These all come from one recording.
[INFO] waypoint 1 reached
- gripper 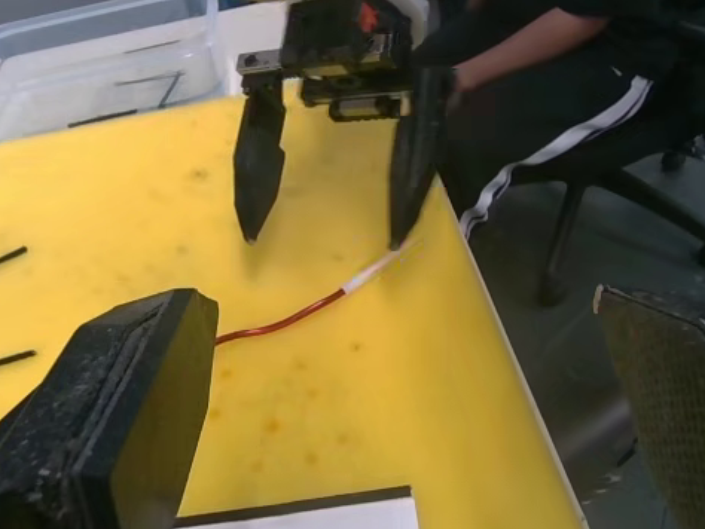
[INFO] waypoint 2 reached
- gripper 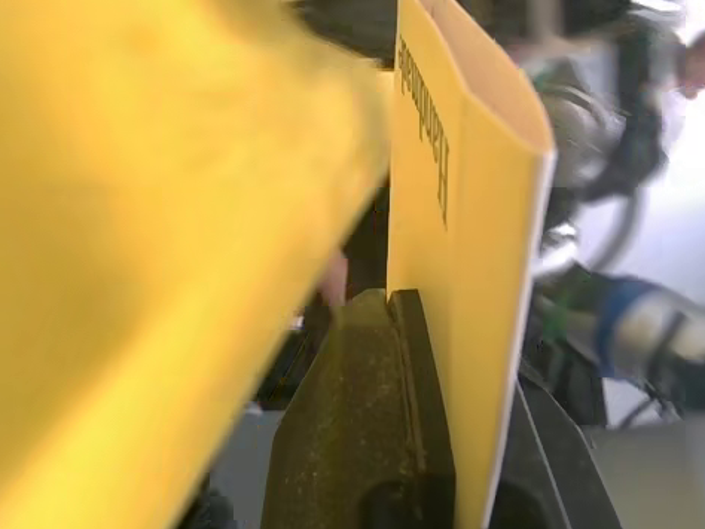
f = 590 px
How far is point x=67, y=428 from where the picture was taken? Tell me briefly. Looks like 13.0 cm.
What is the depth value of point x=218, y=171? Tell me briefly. I'd estimate 19.9 cm.
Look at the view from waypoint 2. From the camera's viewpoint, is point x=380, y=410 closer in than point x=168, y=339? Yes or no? yes
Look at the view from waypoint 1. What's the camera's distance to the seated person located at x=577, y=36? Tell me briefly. Approximately 91.2 cm.
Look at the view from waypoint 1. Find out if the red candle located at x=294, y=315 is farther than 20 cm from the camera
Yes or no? yes
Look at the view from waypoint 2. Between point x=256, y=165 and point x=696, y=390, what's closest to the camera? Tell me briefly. It's point x=256, y=165.
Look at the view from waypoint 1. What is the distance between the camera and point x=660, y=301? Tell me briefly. Somewhere near 8.6 cm.
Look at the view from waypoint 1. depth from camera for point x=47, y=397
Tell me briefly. Somewhere near 6.4 cm.
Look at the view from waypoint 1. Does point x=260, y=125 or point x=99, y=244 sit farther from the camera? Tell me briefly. Point x=99, y=244 lies farther out.
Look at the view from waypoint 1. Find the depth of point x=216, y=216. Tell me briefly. It's roughly 32.3 cm from the lens.
